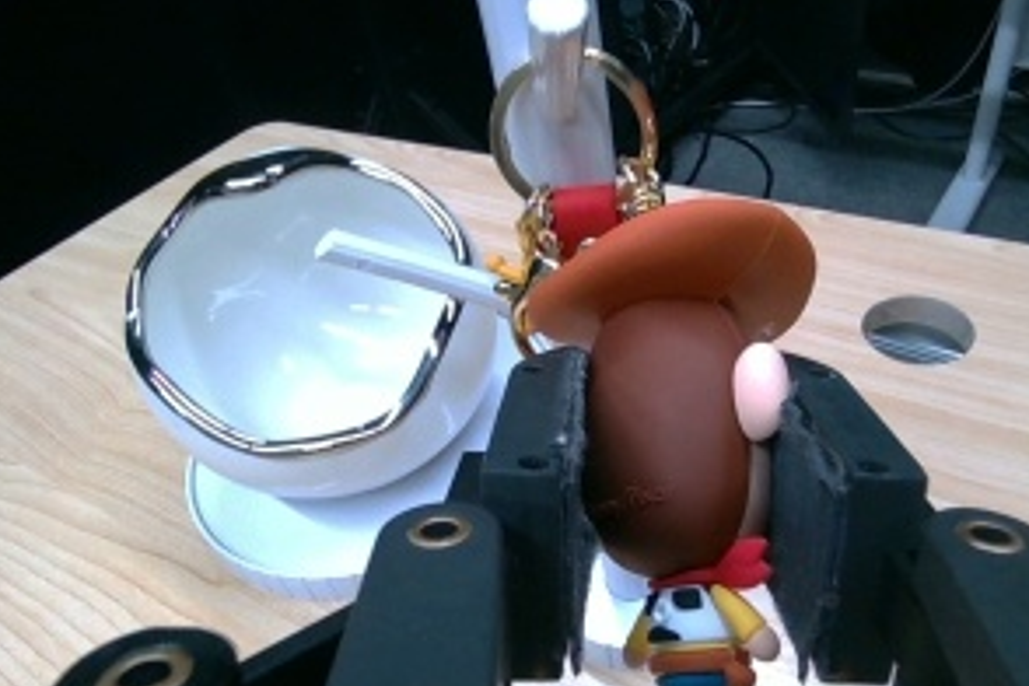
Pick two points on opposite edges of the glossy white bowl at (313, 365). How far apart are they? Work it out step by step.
Physical size: about 12.6 cm
Edges: (250, 158), (365, 489)
Size in pixels = sqrt((365 - 250)^2 + (489 - 158)^2) = 350 px
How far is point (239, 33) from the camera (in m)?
1.223
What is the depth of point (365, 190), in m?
0.295
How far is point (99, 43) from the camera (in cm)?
104.5
